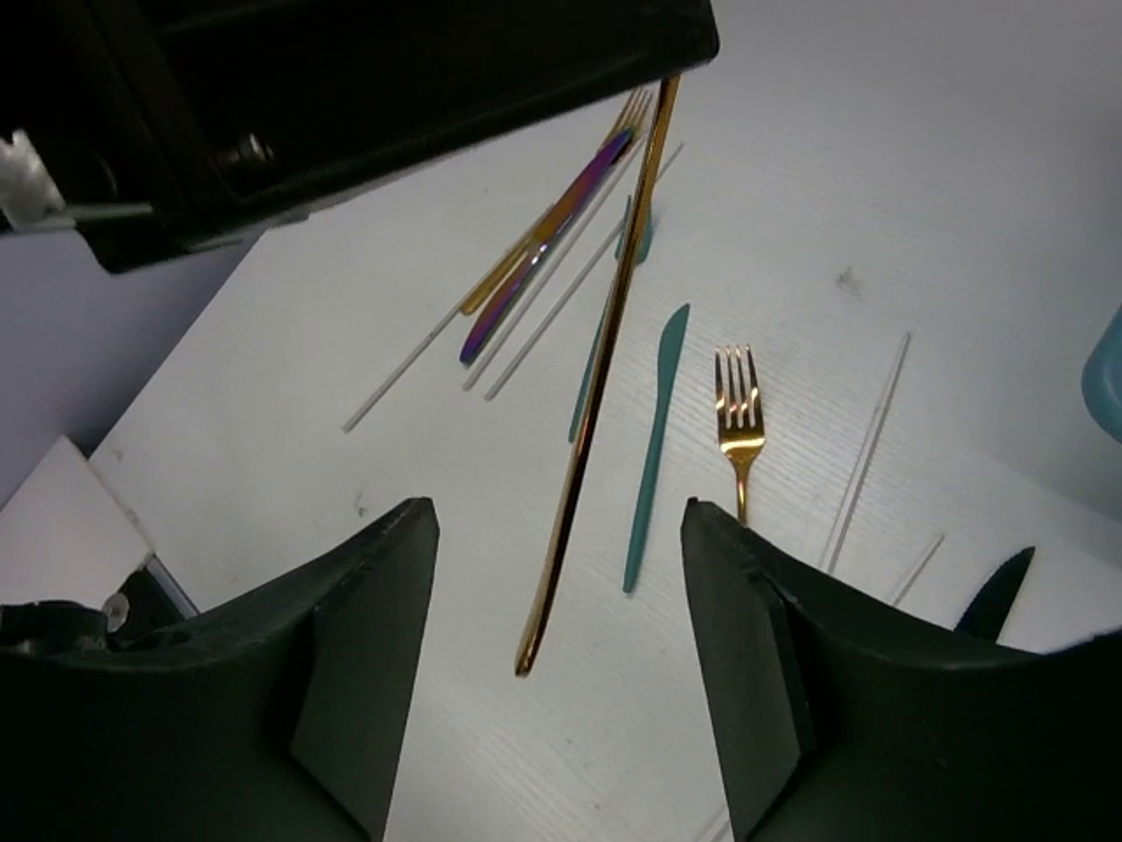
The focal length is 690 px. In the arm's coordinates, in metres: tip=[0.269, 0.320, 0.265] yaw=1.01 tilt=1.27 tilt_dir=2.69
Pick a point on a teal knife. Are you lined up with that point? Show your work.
Teal knife: pixel (672, 341)
Spot straight below the gripper: (729, 631)
Gap right in the image ~ -0.018 m
Gap up in the image ~ 0.179 m
Image right, in the arm's axes = (cos(yaw), sin(yaw)) = (cos(1.01), sin(1.01)) = (0.532, 0.847)
Image up, in the arm's axes = (-sin(yaw), cos(yaw)) = (-0.847, 0.532)
Move = gap right * image right + gap up * image up = -0.018 * (0.532, 0.847) + 0.179 * (-0.847, 0.532) = (-0.161, 0.080) m
Goal = tip + move = (0.269, 0.320) + (-0.161, 0.080) = (0.108, 0.400) m
Distance to move = sqrt((-0.161)**2 + 0.080**2) = 0.180 m
Lined up (within 0.02 m)? 0.180 >= 0.02, so no
